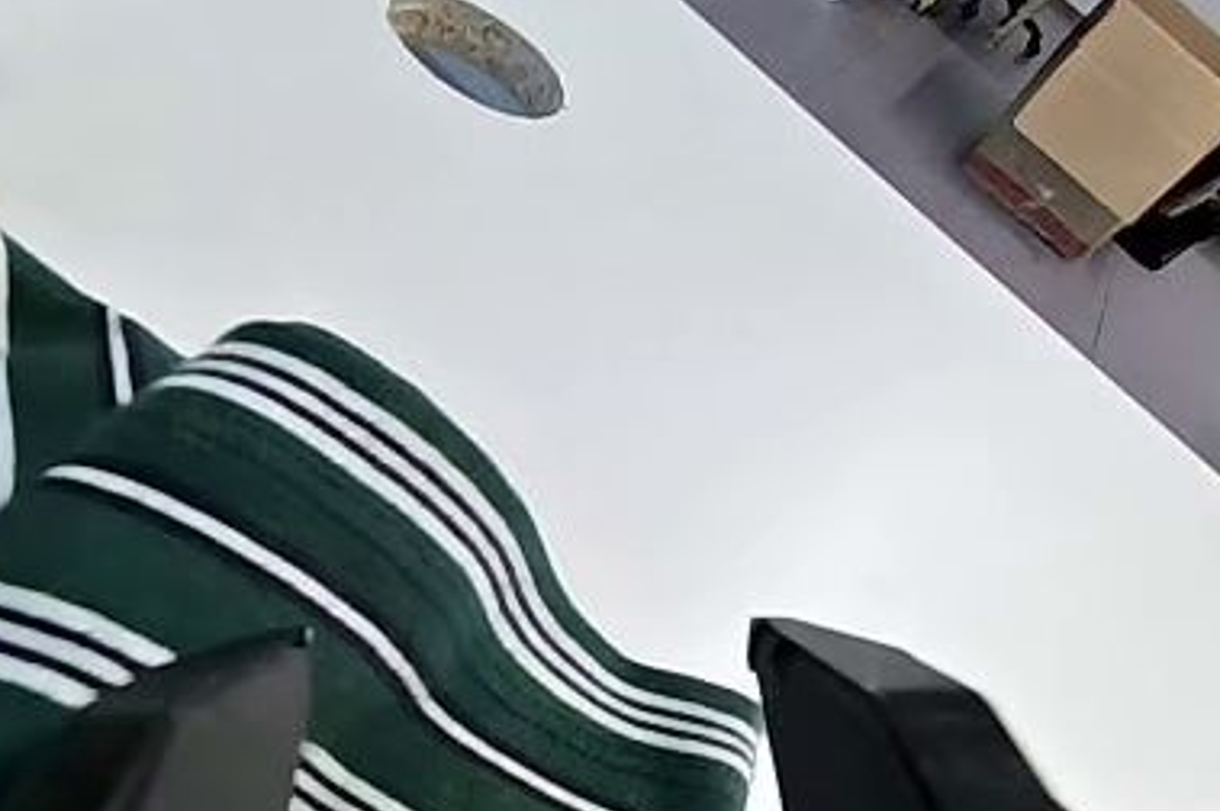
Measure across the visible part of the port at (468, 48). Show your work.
True size ≈ 5.5 cm
Opposite edges: (392, 3), (563, 105)
Size in pixels = sqrt((563 - 392)^2 + (105 - 3)^2) = 199 px
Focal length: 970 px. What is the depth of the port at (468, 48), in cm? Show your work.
Distance from the camera = focal length * true size / size in pixels = 970 * 5.5 / 199 = 26.8 cm
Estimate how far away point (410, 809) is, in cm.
12.3
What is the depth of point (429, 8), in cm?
28.3
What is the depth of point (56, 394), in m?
0.136
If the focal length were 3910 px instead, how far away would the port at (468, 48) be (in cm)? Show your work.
Distance from the camera = focal length * true size / size in pixels = 3910 * 5.5 / 199 = 108.1 cm
